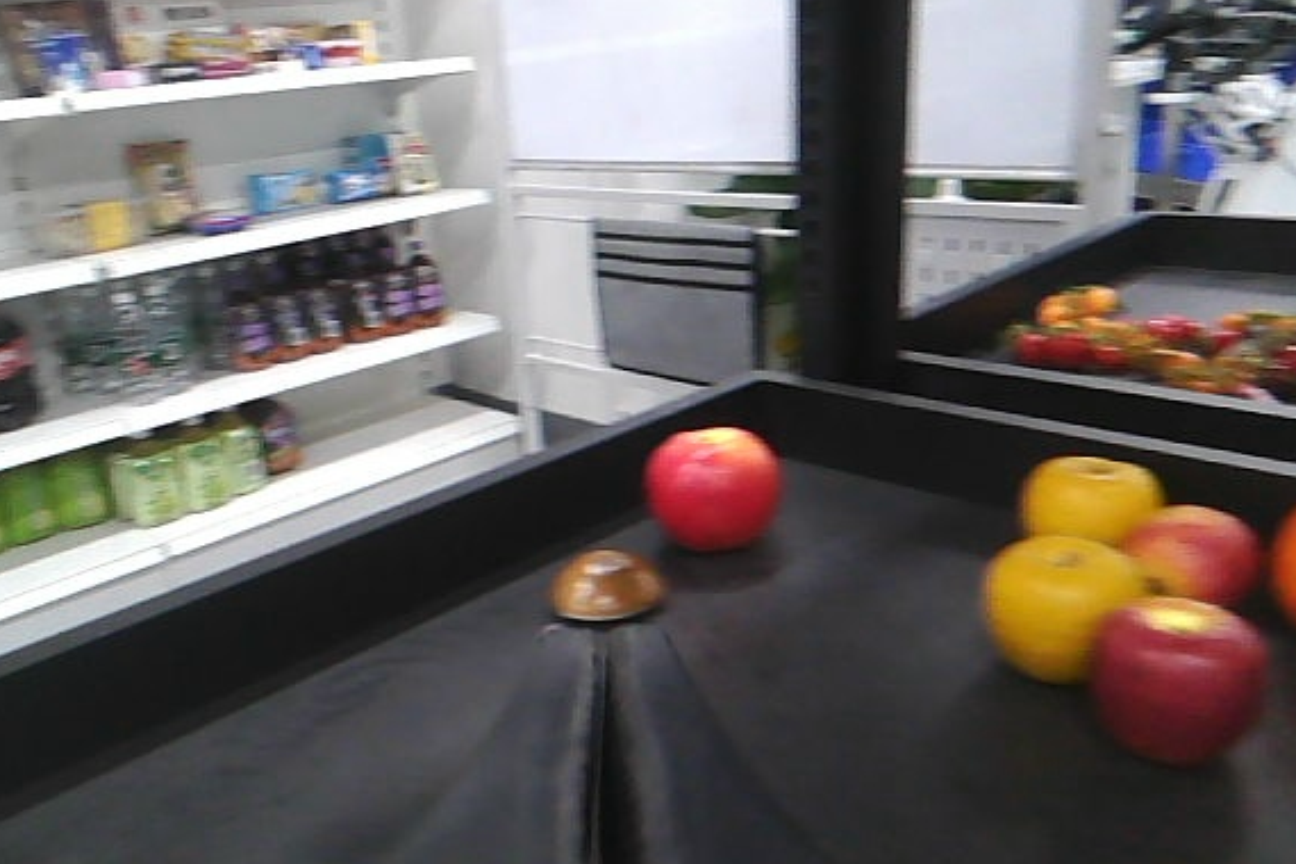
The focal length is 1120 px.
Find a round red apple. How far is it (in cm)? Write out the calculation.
Location: (712, 478)
Endpoints: (646, 489), (781, 489)
Apparent span = 781 - 646 = 135 px
Actual span ≈ 9.9 cm
Distance from the camera = focal length × actual span / apparent span = 1120 × 9.9 / 135 = 82.1 cm
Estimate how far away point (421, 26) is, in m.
2.978
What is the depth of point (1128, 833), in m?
0.527
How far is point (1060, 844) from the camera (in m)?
0.522
